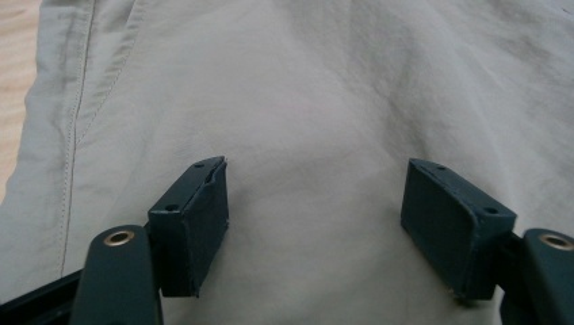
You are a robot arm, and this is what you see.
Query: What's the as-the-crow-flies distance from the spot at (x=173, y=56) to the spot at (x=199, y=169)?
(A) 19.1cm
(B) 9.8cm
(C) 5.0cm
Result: B
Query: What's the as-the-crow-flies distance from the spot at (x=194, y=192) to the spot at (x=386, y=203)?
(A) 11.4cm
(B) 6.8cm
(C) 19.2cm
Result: B
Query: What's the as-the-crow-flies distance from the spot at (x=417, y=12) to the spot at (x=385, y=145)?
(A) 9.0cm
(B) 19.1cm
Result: A
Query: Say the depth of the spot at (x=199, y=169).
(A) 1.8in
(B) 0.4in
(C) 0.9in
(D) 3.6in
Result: D
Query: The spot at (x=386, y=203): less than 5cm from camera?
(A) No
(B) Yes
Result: A
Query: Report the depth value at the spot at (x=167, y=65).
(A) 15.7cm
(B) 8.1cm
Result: A
